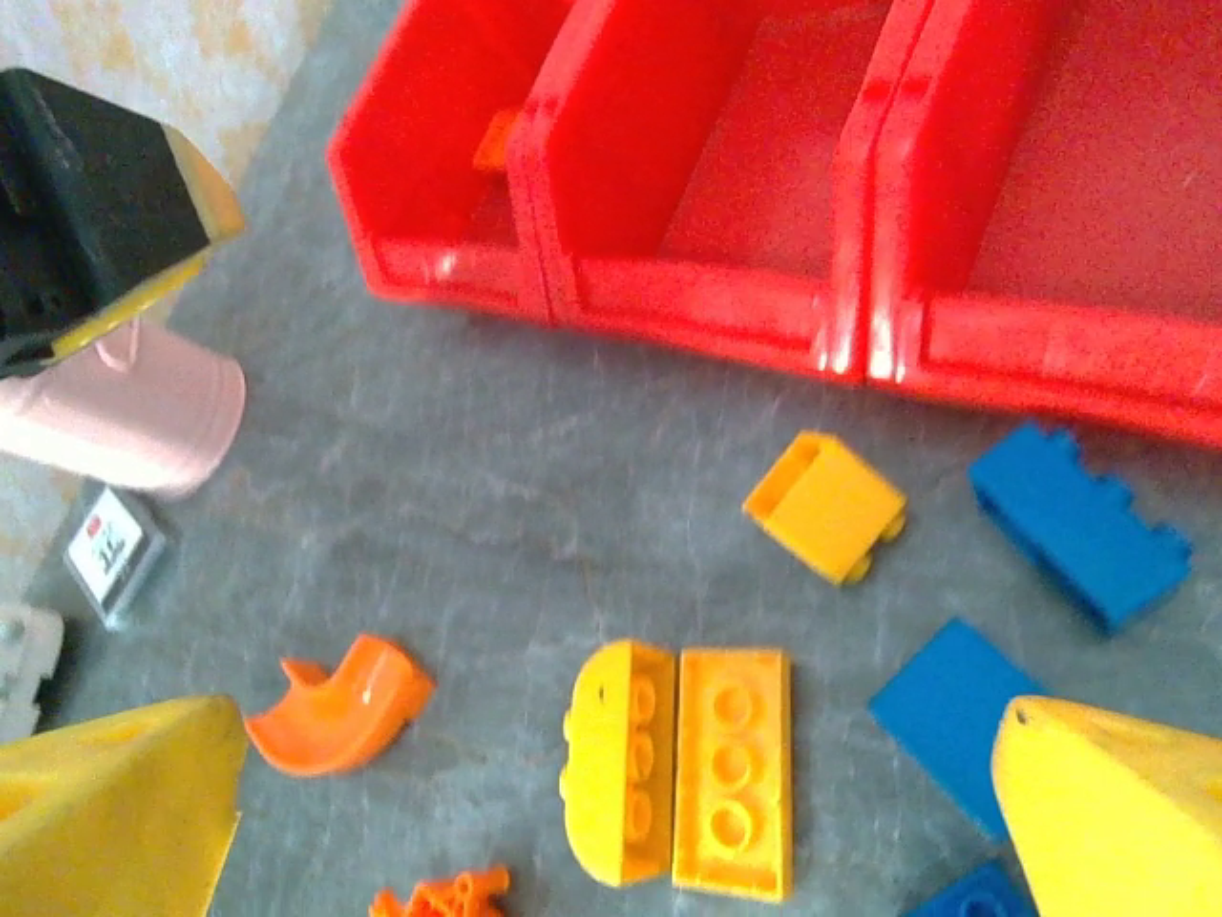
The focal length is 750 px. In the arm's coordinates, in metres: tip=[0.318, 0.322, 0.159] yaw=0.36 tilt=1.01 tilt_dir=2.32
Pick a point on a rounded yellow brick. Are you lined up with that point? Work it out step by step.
Rounded yellow brick: pixel (623, 759)
Going straight down, the gripper lands at: (882, 774)
Gap right in the picture ≈ -0.063 m
Gap up in the picture ≈ 0.003 m
Picture right, in the arm's axes = (cos(yaw), sin(yaw)) = (cos(0.36), sin(0.36)) = (0.936, 0.352)
Picture up, in the arm's axes = (-sin(yaw), cos(yaw)) = (-0.352, 0.936)
Move = gap right × picture right + gap up × picture up = -0.063 × (0.936, 0.352) + 0.003 × (-0.352, 0.936) = (-0.060, -0.019) m
Target = tip + move = (0.318, 0.322) + (-0.060, -0.019) = (0.258, 0.303) m
Distance to move = √((-0.060)² + (-0.019)²) = 0.063 m
Lined up (within 0.02 m)? 0.063 ≥ 0.02, so no
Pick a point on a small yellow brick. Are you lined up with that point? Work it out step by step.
Small yellow brick: pixel (827, 503)
Going straight down, the gripper lands at: (882, 774)
Gap right in the picture ≈ 0.001 m
Gap up in the picture ≈ 0.070 m
Picture right, in the arm's axes = (cos(yaw), sin(yaw)) = (cos(0.36), sin(0.36)) = (0.936, 0.352)
Picture up, in the arm's axes = (-sin(yaw), cos(yaw)) = (-0.352, 0.936)
Move = gap right × picture right + gap up × picture up = 0.001 × (0.936, 0.352) + 0.070 × (-0.352, 0.936) = (-0.024, 0.066) m
Target = tip + move = (0.318, 0.322) + (-0.024, 0.066) = (0.294, 0.388) m
Distance to move = √((-0.024)² + 0.066²) = 0.070 m
Lined up (within 0.02 m)? 0.070 ≥ 0.02, so no
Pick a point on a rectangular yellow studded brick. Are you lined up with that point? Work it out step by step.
Rectangular yellow studded brick: pixel (728, 765)
Going straight down, the gripper lands at: (882, 774)
Gap right in the picture ≈ -0.041 m
Gap up in the picture ≈ 0.003 m
Picture right, in the arm's axes = (cos(yaw), sin(yaw)) = (cos(0.36), sin(0.36)) = (0.936, 0.352)
Picture up, in the arm's axes = (-sin(yaw), cos(yaw)) = (-0.352, 0.936)
Move = gap right × picture right + gap up × picture up = -0.041 × (0.936, 0.352) + 0.003 × (-0.352, 0.936) = (-0.039, -0.012) m
Target = tip + move = (0.318, 0.322) + (-0.039, -0.012) = (0.279, 0.310) m
Distance to move = √((-0.039)² + (-0.012)²) = 0.041 m
Lined up (within 0.02 m)? 0.041 ≥ 0.02, so no
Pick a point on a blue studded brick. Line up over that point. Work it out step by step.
Blue studded brick: pixel (1074, 522)
Going straight down, the gripper lands at: (882, 774)
Gap right in the picture ≈ 0.059 m
Gap up in the picture ≈ 0.052 m
Picture right, in the arm's axes = (cos(yaw), sin(yaw)) = (cos(0.36), sin(0.36)) = (0.936, 0.352)
Picture up, in the arm's axes = (-sin(yaw), cos(yaw)) = (-0.352, 0.936)
Move = gap right × picture right + gap up × picture up = 0.059 × (0.936, 0.352) + 0.052 × (-0.352, 0.936) = (0.037, 0.069) m
Target = tip + move = (0.318, 0.322) + (0.037, 0.069) = (0.355, 0.391) m
Distance to move = √(0.037² + 0.069²) = 0.078 m
Lined up to begin with (within 0.02 m)? 0.078 ≥ 0.02, so no
